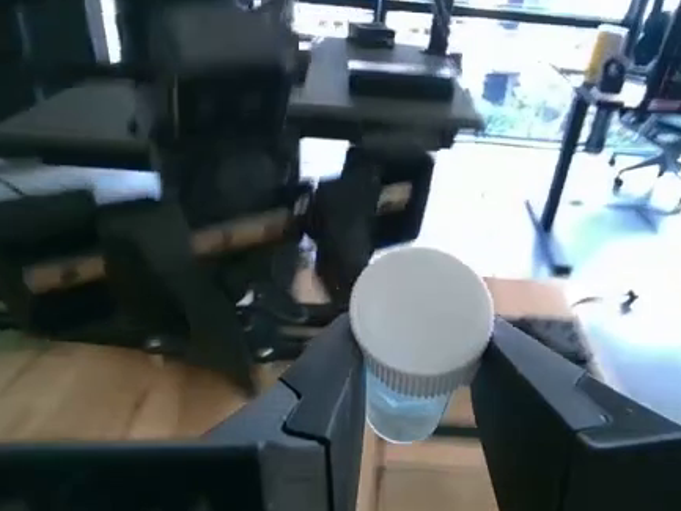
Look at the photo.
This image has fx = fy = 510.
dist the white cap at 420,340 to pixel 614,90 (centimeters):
214.1
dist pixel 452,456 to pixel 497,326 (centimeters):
18.4
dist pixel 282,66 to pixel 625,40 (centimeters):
218.2
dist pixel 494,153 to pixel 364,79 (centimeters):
277.0
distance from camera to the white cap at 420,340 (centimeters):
8.8
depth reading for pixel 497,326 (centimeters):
9.5
